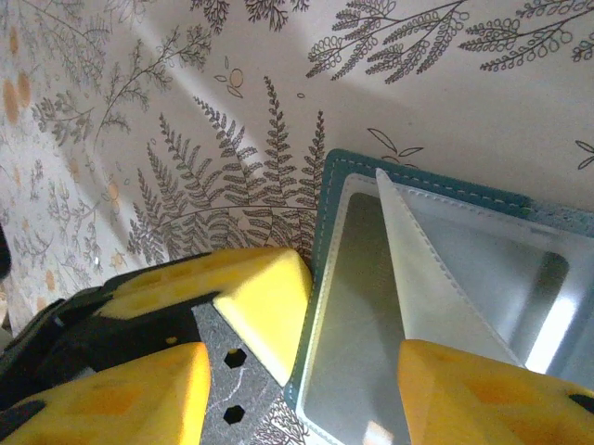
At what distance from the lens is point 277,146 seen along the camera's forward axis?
135 millimetres

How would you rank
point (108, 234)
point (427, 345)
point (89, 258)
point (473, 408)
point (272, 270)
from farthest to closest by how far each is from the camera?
point (89, 258)
point (108, 234)
point (272, 270)
point (427, 345)
point (473, 408)

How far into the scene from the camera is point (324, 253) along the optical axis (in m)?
0.125

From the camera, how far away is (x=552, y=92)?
81 mm

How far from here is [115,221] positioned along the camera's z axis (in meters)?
0.227

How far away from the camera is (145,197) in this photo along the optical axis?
0.200m

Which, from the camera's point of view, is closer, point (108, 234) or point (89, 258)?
point (108, 234)

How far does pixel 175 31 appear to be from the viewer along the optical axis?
16.1 cm

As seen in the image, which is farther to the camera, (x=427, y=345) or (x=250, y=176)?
(x=250, y=176)

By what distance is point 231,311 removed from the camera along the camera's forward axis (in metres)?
0.098

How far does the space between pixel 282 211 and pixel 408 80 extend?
2.50 inches

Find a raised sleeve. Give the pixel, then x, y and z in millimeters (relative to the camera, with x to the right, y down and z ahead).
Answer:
[418,269], at (32, 13, 97)

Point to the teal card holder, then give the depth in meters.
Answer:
[327, 199], 0.121 meters

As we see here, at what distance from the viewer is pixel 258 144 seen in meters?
0.141

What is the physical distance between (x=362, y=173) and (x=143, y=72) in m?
0.136

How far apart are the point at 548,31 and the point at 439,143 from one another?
0.109 feet

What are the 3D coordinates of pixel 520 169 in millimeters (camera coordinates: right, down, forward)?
(54, -13, 88)

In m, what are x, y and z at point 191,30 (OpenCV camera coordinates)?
(-0.046, -0.083, 0.154)

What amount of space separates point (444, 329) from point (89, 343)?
0.089 meters
